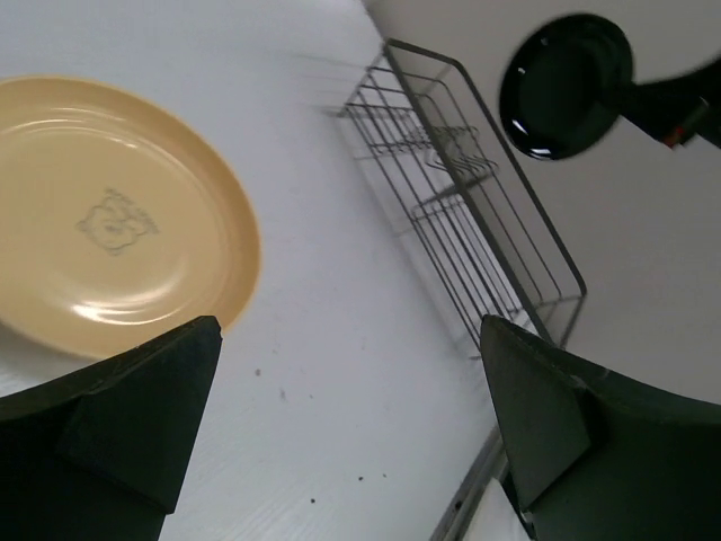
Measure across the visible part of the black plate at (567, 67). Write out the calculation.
Physical size: about 10.7 cm
Opposite edges: (509, 66), (601, 99)
Size in the image = sqrt((601 - 509)^2 + (99 - 66)^2) = 98 px
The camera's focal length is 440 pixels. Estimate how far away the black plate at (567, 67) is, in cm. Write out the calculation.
Depth = focal length * physical size / size in the image = 440 * 10.7 / 98 = 48.0 cm
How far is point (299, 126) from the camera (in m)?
0.499
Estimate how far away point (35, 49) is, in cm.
30.6
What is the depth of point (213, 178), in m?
0.355
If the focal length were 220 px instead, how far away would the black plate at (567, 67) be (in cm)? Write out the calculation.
Depth = focal length * physical size / size in the image = 220 * 10.7 / 98 = 24.0 cm
